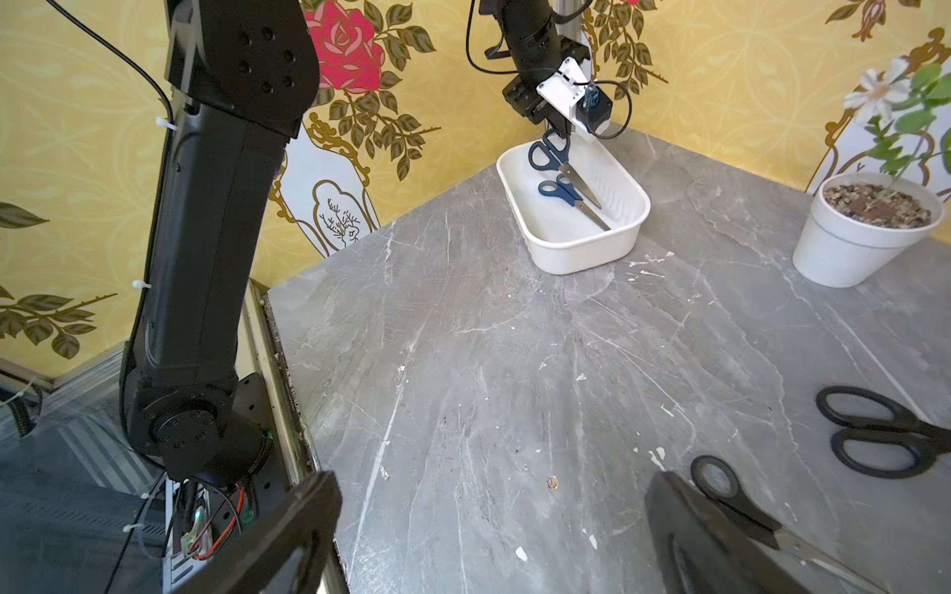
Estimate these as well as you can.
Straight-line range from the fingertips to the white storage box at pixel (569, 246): 348 mm.
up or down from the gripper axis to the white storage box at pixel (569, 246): Down.
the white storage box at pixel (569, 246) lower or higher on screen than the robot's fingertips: Higher.
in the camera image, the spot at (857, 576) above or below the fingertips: Below.
